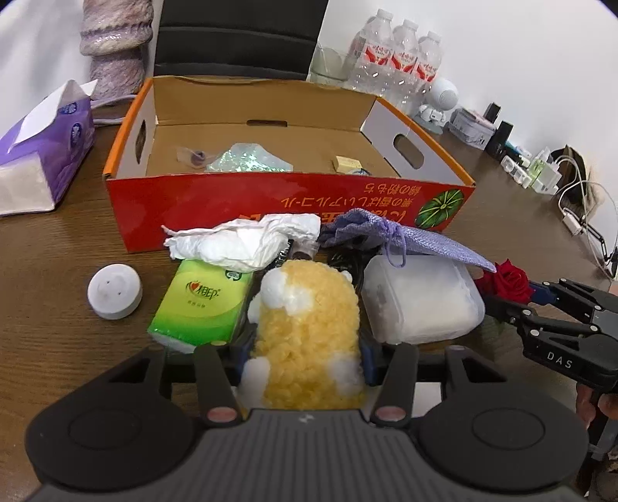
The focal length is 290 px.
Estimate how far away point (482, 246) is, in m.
0.32
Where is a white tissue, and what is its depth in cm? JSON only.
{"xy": [243, 246], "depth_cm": 16.5}
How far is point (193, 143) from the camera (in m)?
0.30
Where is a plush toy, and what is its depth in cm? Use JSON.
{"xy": [305, 363], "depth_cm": 10.5}
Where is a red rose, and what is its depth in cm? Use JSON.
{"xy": [509, 283], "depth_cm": 20.0}
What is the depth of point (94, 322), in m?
0.15
